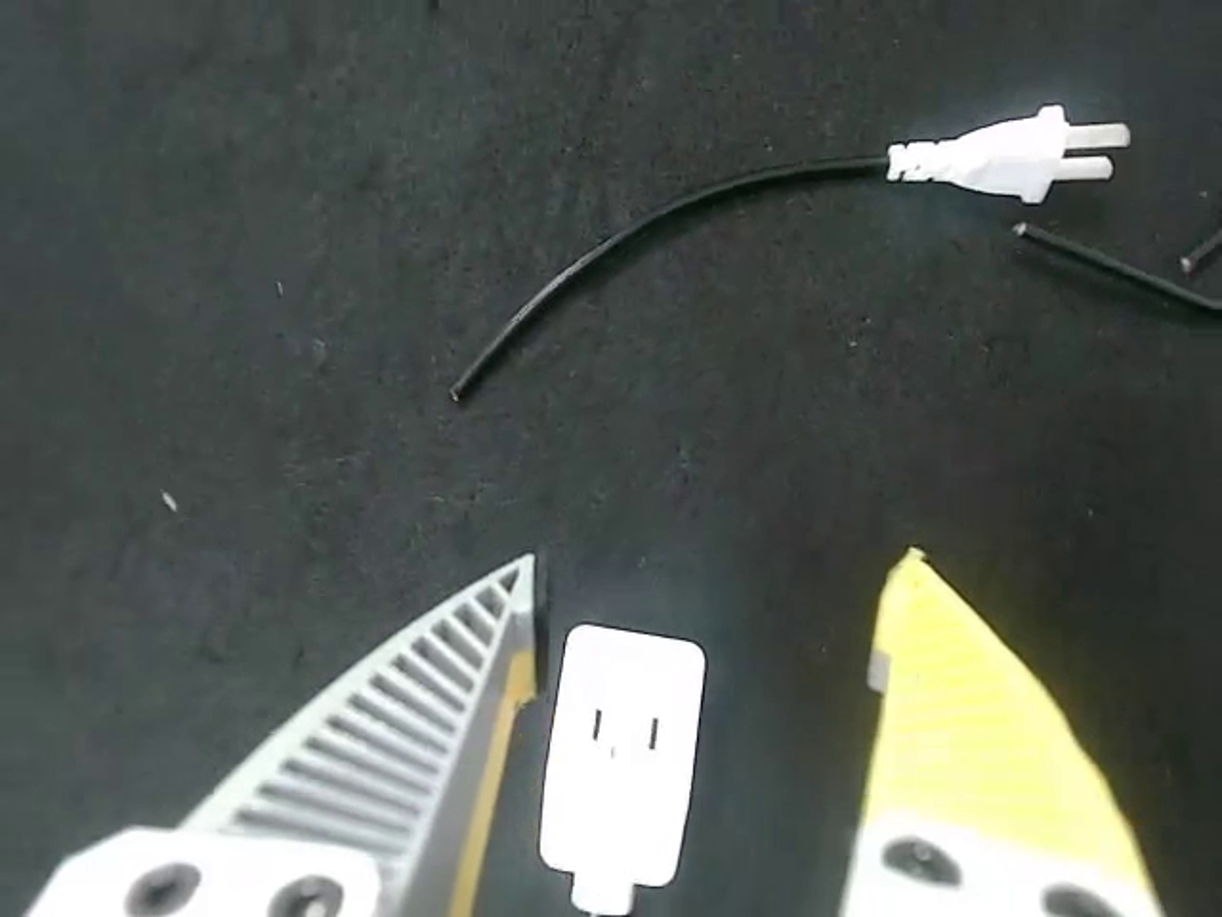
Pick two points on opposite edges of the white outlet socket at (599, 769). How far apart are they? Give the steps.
True size: about 2.9 cm
Endpoints: (547, 763), (693, 782)
Size in the image = sqrt((693 - 547)^2 + (782 - 763)^2) = 147 px
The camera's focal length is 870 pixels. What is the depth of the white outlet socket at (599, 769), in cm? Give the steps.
Distance from the camera = focal length * true size / size in the image = 870 * 2.9 / 147 = 17.2 cm
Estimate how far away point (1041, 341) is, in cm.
21.3
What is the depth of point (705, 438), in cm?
20.8
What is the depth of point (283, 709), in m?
0.197
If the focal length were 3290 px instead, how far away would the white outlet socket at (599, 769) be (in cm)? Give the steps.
Distance from the camera = focal length * true size / size in the image = 3290 * 2.9 / 147 = 64.9 cm
